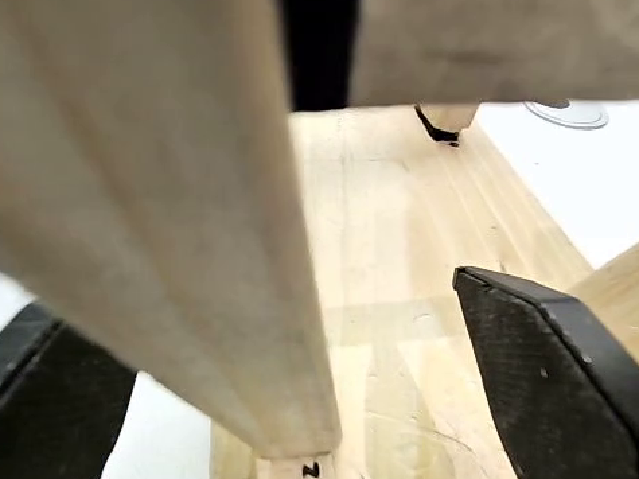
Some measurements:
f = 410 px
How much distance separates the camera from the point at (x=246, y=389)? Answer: Approximately 2.8 in.
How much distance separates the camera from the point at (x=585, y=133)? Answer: Approximately 10.7 in.
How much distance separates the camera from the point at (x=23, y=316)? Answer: Approximately 2.5 in.
